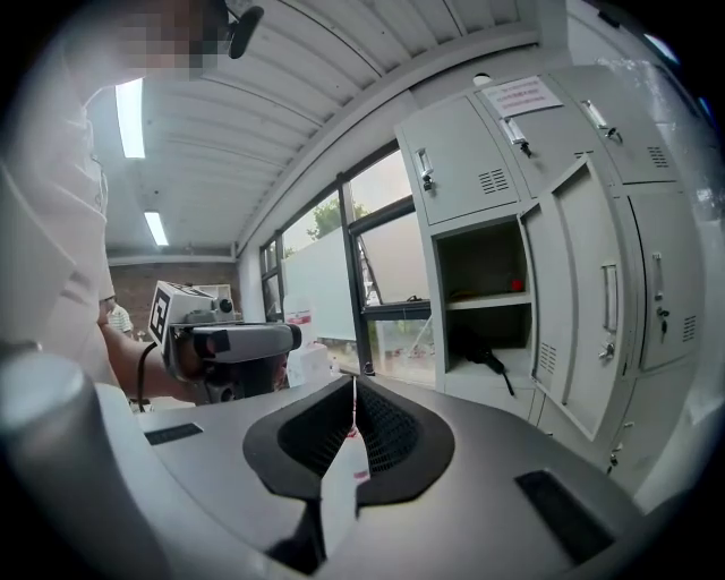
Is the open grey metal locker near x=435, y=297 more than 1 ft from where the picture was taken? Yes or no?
Yes
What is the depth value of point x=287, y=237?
8.7 ft
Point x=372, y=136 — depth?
4.1 ft
